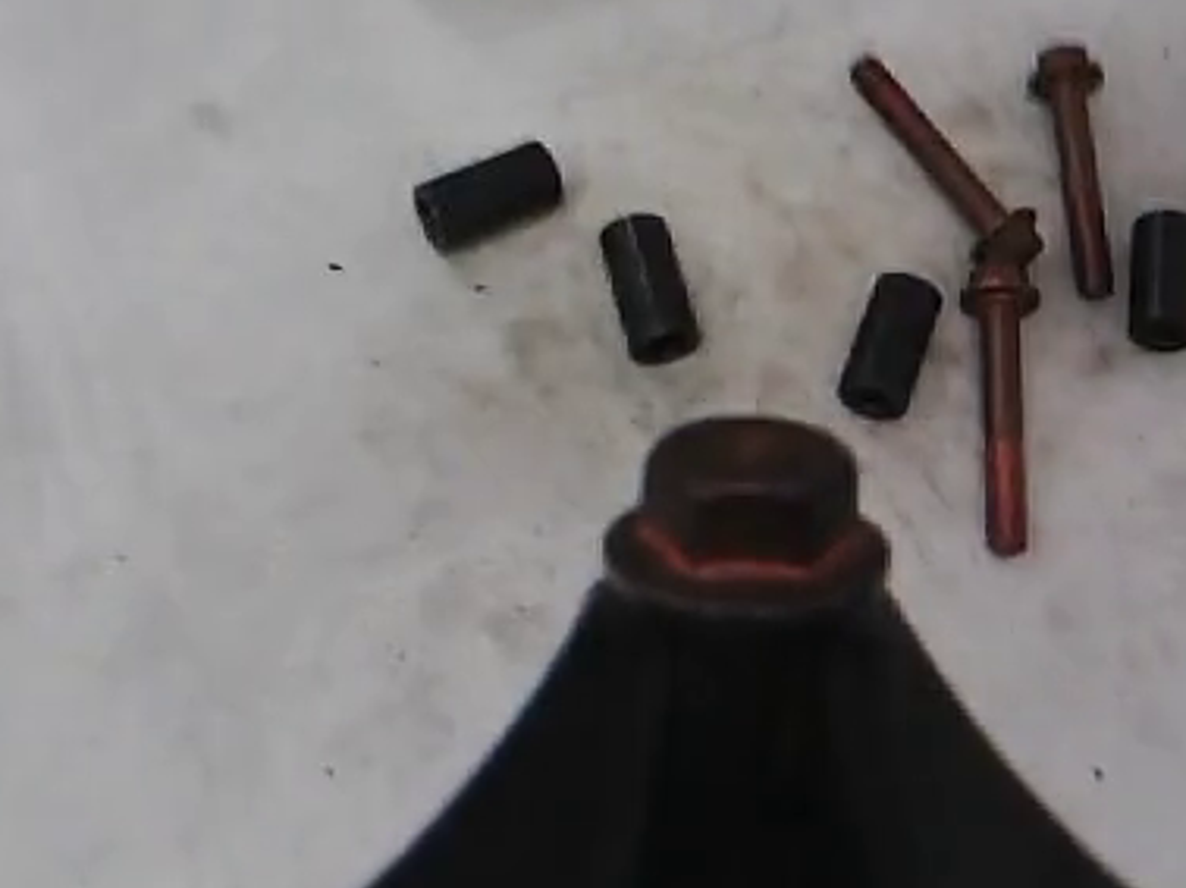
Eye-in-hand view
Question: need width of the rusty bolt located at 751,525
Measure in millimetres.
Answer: 17 millimetres

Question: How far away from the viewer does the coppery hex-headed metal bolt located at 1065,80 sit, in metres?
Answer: 0.449 metres

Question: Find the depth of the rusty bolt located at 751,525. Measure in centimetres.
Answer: 10.4 centimetres

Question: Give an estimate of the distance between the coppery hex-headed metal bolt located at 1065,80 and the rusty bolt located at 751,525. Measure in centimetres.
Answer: 36.6 centimetres

